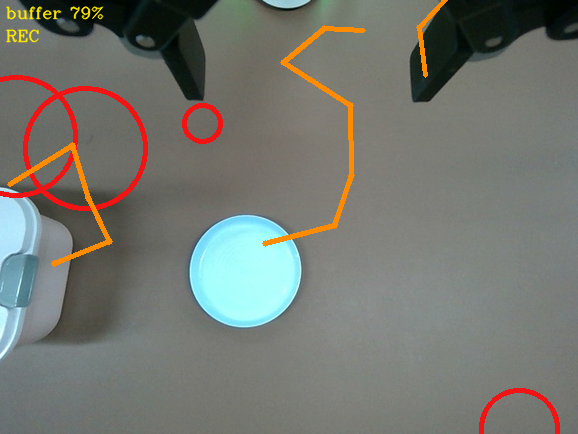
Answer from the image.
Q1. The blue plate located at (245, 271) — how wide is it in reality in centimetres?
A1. About 18.4 centimeters

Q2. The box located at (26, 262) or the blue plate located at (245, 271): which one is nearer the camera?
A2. The box

